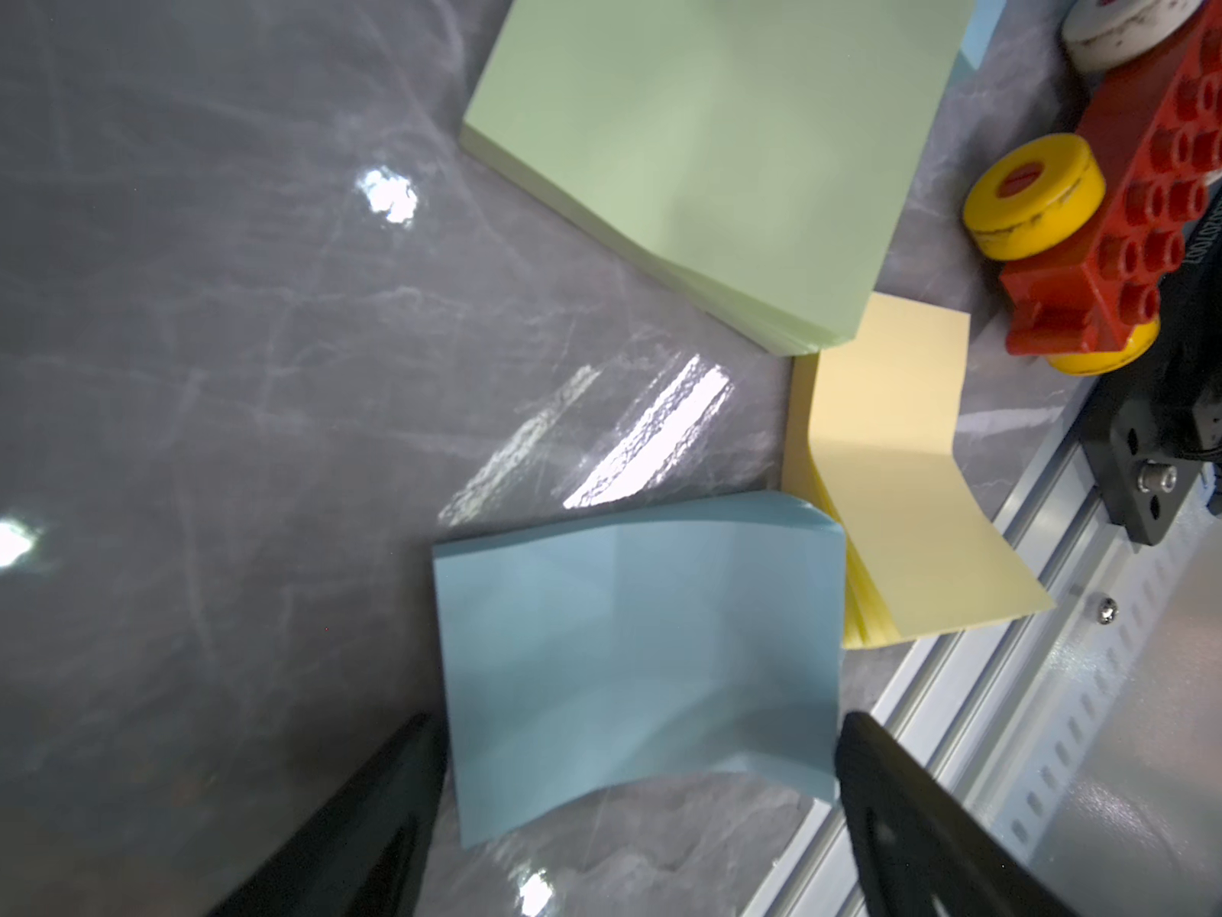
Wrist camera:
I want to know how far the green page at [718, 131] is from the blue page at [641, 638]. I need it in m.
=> around 0.090 m
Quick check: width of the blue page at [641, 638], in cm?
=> around 5.2 cm
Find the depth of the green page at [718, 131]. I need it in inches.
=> around 3.7 in
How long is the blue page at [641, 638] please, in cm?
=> around 7.3 cm
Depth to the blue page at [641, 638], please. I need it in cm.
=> around 9.9 cm
